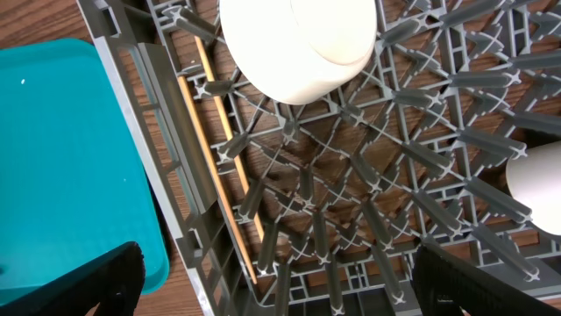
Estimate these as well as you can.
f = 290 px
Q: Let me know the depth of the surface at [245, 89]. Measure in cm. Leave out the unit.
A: 29
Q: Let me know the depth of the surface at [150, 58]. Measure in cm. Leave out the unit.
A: 24
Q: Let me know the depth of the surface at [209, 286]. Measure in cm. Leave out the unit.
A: 25
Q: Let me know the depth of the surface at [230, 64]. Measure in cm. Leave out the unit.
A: 29
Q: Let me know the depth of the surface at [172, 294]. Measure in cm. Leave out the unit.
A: 37
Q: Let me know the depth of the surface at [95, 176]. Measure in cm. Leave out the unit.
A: 34
